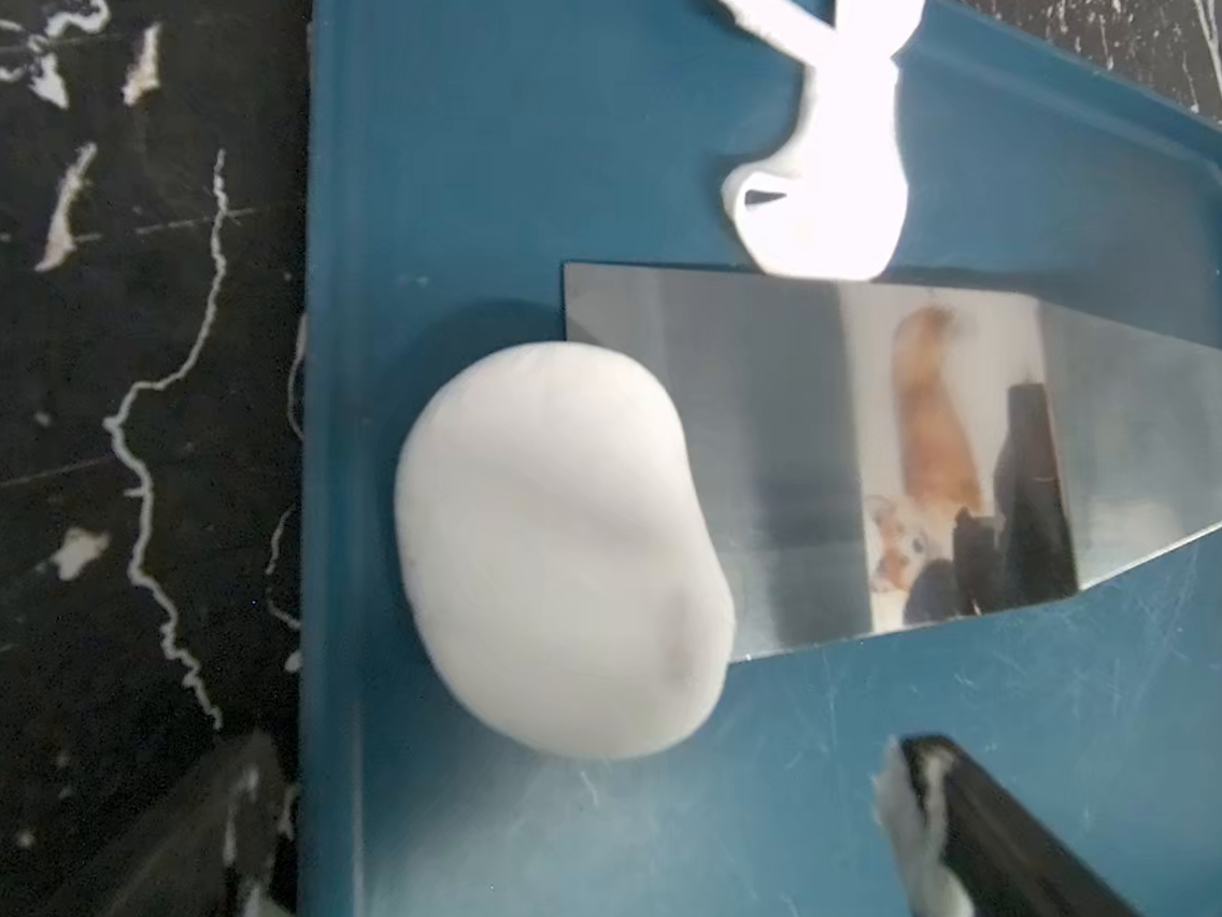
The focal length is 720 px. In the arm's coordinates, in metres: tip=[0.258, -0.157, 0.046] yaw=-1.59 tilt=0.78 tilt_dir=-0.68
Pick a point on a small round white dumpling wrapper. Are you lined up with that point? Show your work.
Small round white dumpling wrapper: pixel (567, 590)
Where the gripper would land if lowered straight down: (516, 721)
Gap right in the image ≈ 0.008 m
Gap up in the image ≈ 0.019 m
Image right, in the arm's axes = (cos(yaw), sin(yaw)) = (cos(-1.59), sin(-1.59)) = (-0.019, -1.000)
Image up, in the arm's axes = (-sin(yaw), cos(yaw)) = (1.000, -0.019)
Move = gap right · image right + gap up · image up = 0.008 · (-0.019, -1.000) + 0.019 · (1.000, -0.019) = (0.019, -0.008) m
New position = tip + move = (0.258, -0.157) + (0.019, -0.008) = (0.277, -0.165) m
Distance to move = √(0.019² + (-0.008)²) = 0.021 m
Lined up (within 0.02 m)? 0.021 ≥ 0.02, so no
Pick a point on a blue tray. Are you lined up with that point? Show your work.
Blue tray: pixel (545, 97)
Where the gripper would land if lowered straight down: (516, 721)
Gap right in the image ≈ 0.010 m
Gap up in the image ≈ 0.105 m
Image right, in the arm's axes = (cos(yaw), sin(yaw)) = (cos(-1.59), sin(-1.59)) = (-0.019, -1.000)
Image up, in the arm's axes = (-sin(yaw), cos(yaw)) = (1.000, -0.019)
Move = gap right · image right + gap up · image up = 0.010 · (-0.019, -1.000) + 0.105 · (1.000, -0.019) = (0.105, -0.012) m
New position = tip + move = (0.258, -0.157) + (0.105, -0.012) = (0.363, -0.169) m
Distance to move = √(0.105² + (-0.012)²) = 0.106 m
Lined up (within 0.02 m)? 0.106 ≥ 0.02, so no
